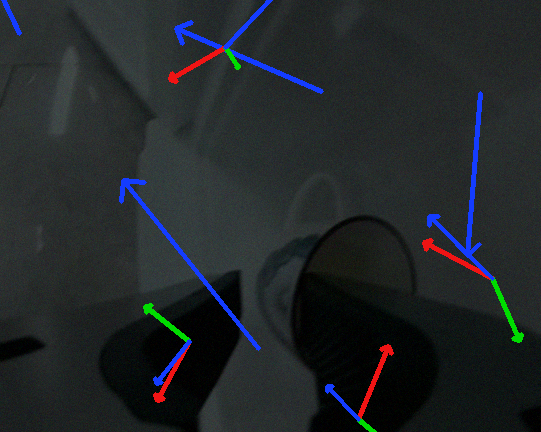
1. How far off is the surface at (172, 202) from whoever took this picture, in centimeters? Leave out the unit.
19.7
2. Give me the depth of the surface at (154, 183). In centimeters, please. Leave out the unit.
19.1
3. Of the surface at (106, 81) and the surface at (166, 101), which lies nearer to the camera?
surface at (166, 101)
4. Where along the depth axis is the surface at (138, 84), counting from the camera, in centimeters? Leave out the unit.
16.3
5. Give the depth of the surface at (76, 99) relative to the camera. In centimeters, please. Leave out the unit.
19.5
